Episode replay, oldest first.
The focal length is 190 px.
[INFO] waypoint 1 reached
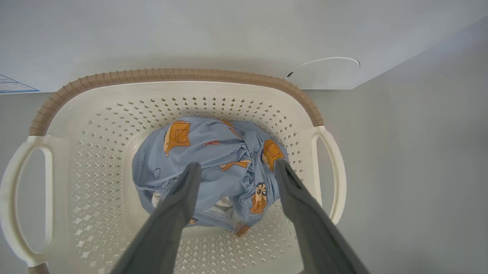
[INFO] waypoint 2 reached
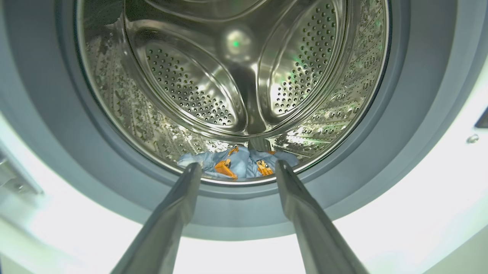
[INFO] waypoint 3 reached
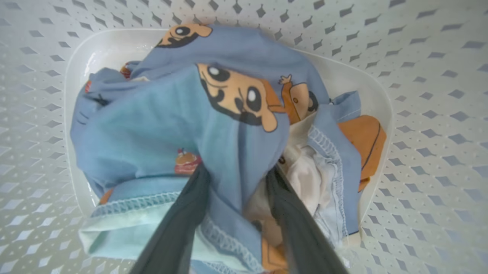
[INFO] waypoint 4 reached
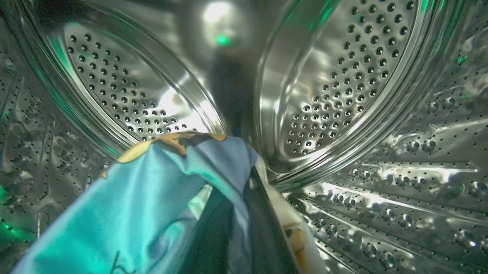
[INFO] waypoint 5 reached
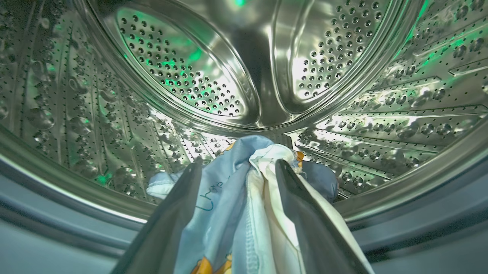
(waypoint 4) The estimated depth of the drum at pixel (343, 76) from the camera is 10.1 inches.
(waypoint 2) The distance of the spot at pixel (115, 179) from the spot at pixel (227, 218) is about 5.3 inches.
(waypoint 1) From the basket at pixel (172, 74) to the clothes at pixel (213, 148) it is 4.2 inches.
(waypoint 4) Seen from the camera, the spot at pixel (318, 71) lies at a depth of 10.2 inches.
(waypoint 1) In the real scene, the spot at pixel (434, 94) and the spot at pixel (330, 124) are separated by 12.3 inches, point to point.
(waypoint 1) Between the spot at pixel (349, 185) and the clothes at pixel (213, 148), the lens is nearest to the clothes at pixel (213, 148).
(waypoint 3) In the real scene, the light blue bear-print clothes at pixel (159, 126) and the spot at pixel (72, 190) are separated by 5.2 inches, point to point.
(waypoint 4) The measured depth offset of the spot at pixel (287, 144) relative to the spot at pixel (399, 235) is 5.0 inches.
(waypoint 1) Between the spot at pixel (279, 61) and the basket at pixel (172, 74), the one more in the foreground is the basket at pixel (172, 74).
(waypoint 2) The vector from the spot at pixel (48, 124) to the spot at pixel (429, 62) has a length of 11.3 inches.
